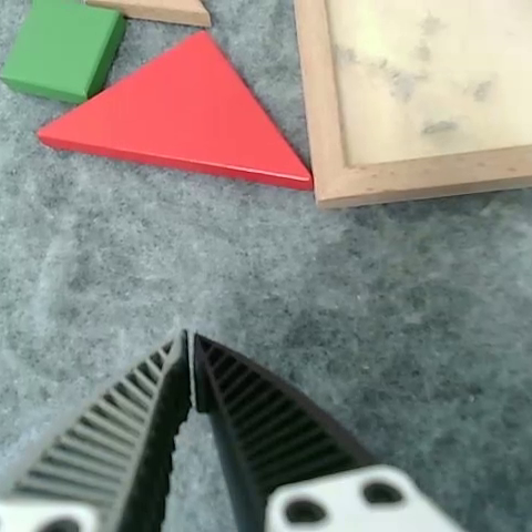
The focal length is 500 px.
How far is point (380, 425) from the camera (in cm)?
13.7
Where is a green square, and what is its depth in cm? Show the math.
Location: (62, 54)
Edge pixels: (19, 31), (108, 68)
Span in the image = sqrt((108 - 19)^2 + (68 - 31)^2) = 96 px
Real span: about 3.4 cm
Distance from the camera = focal length * real span / span in the image = 500 * 3.4 / 96 = 17.7 cm
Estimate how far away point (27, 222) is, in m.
0.164
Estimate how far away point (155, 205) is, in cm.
15.9
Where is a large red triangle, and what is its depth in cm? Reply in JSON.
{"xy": [185, 113], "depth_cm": 16.1}
